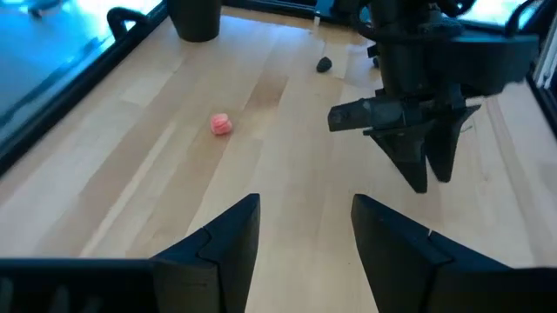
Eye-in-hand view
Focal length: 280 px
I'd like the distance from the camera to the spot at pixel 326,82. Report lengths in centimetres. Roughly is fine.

About 48 centimetres from the camera.

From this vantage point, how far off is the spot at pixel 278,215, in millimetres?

About 326 millimetres.

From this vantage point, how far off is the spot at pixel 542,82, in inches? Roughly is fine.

The depth is 20 inches.

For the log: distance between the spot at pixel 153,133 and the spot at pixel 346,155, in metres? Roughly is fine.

It's about 0.27 metres.

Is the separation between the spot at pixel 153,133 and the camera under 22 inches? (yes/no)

yes

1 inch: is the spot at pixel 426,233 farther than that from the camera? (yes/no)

yes

